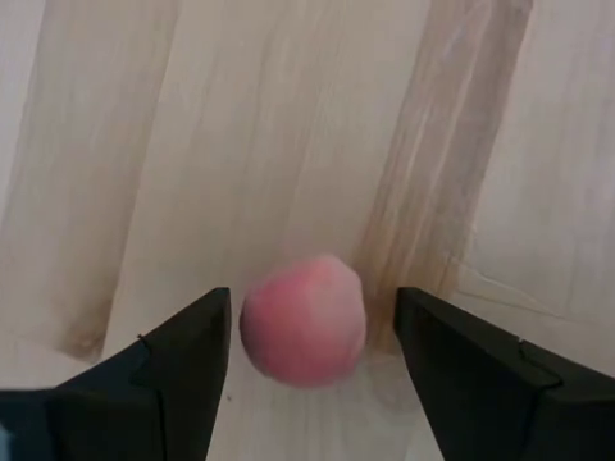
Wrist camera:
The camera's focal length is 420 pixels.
How wide is the pink fruit, so I know how far to open the claw? Answer: about 3.2 cm
